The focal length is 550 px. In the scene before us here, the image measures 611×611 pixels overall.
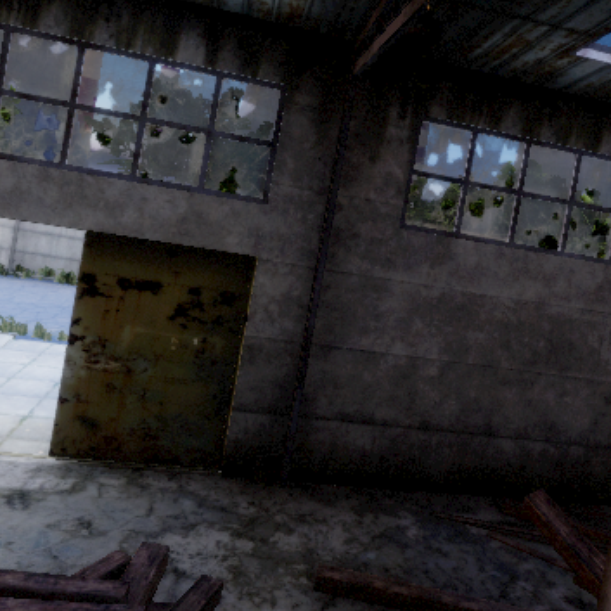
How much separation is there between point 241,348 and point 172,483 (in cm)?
242

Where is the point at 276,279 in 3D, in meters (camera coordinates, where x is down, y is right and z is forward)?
(-0.51, -0.49, 9.76)

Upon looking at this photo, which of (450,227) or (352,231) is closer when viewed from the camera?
(352,231)

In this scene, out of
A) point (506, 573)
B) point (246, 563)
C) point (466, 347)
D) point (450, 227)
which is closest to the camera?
point (246, 563)

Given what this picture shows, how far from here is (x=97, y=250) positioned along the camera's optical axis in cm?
952

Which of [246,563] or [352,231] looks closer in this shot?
[246,563]

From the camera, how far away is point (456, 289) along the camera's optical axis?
33.5 ft

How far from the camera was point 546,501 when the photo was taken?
235 inches

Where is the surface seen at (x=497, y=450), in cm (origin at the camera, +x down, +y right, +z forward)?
(272, 373, 1095)

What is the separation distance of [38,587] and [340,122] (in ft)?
24.9

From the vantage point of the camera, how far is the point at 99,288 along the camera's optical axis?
9.65 m

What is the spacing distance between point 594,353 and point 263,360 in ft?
21.2

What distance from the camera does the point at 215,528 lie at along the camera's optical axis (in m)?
8.83

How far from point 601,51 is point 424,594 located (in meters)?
8.36

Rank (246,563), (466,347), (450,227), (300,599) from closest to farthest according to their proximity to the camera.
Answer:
(300,599) → (246,563) → (466,347) → (450,227)

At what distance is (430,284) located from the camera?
1012 cm

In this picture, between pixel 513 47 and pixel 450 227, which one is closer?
pixel 513 47

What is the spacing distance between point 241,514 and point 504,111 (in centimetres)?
823

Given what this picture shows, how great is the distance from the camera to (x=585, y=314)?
10.6m

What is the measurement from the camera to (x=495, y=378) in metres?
10.7

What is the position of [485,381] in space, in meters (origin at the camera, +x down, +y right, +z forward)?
(1.38, 3.45, 10.64)

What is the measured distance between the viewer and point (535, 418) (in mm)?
10919

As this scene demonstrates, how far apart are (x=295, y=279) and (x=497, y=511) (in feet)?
18.6
